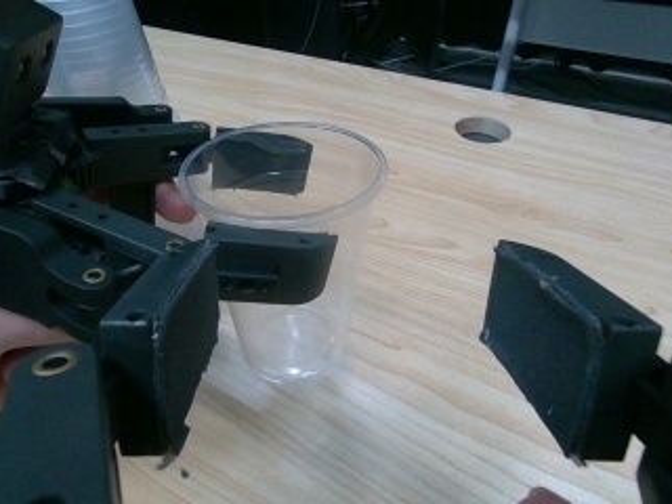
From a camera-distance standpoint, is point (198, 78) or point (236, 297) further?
point (198, 78)

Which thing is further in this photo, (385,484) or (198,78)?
(198,78)

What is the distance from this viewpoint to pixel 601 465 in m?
0.211

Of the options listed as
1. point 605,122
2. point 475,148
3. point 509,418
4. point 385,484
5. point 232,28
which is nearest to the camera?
point 385,484

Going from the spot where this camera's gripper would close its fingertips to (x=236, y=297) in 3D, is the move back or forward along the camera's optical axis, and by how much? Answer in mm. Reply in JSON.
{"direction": "forward", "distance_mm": 24}

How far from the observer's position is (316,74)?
52.1cm

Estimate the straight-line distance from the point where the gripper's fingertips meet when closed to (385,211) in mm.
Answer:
235

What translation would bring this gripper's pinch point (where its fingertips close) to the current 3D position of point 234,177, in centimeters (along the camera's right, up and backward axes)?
(-4.2, 3.6, -6.7)

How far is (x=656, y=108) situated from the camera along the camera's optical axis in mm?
1720

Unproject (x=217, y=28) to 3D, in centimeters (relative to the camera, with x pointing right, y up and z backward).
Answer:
(-39.1, 73.5, -147.2)

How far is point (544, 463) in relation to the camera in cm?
21.1

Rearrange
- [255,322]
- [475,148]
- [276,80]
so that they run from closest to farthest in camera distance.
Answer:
[255,322], [475,148], [276,80]

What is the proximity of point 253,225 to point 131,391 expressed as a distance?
0.239 ft

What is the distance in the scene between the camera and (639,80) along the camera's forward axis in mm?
1875

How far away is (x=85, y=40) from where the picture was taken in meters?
0.198

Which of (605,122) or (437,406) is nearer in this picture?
(437,406)

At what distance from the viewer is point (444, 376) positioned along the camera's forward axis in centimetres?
24.2

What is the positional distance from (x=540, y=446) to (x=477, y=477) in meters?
0.035

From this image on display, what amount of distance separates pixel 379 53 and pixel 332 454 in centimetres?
205.8

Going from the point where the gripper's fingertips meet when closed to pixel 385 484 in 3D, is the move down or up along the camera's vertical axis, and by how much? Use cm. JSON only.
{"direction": "down", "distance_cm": 9.6}

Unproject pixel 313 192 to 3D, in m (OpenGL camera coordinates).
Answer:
(-0.010, 0.026, -0.200)

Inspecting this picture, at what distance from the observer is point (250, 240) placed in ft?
0.420

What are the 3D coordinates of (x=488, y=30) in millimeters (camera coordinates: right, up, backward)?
(645, 944, -1978)

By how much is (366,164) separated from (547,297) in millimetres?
123

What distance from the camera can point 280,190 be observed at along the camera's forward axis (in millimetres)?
194

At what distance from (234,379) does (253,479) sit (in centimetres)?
5.3
